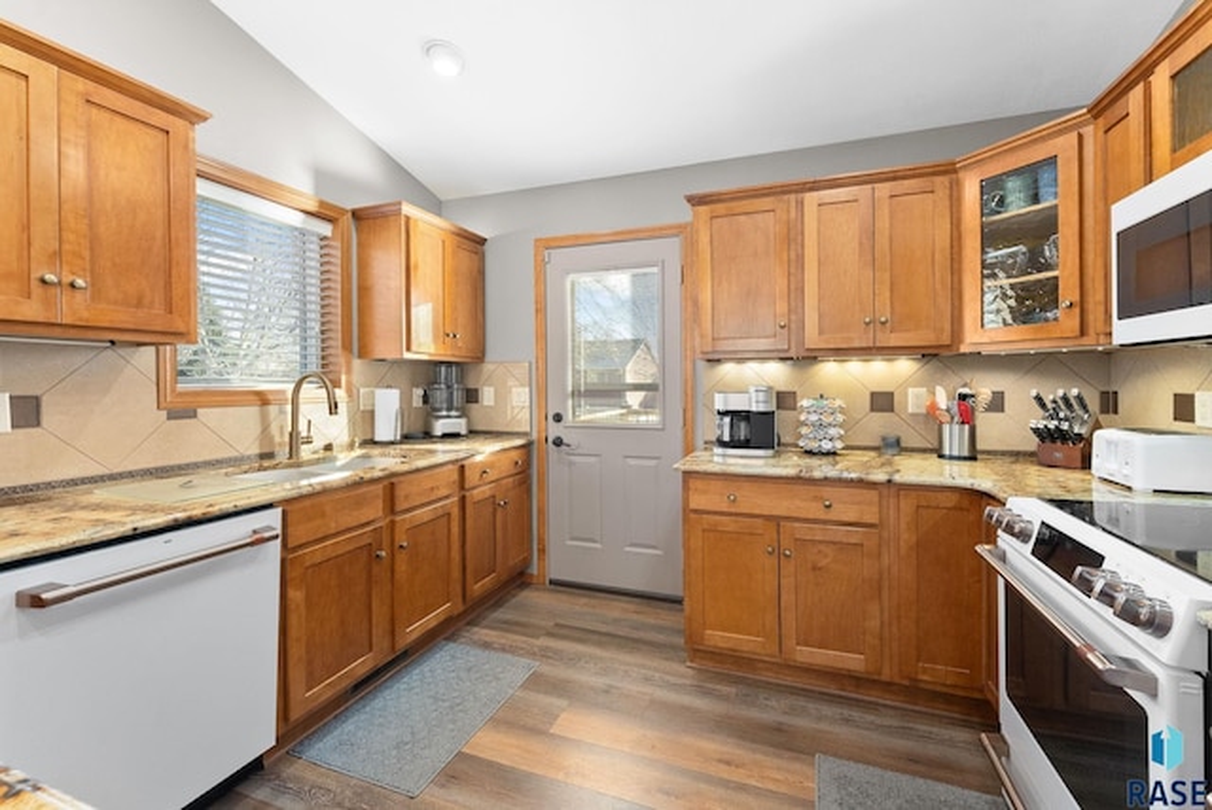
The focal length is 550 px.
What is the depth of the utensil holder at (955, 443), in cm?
248.0
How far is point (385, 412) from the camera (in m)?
3.064
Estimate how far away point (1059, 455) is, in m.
2.221
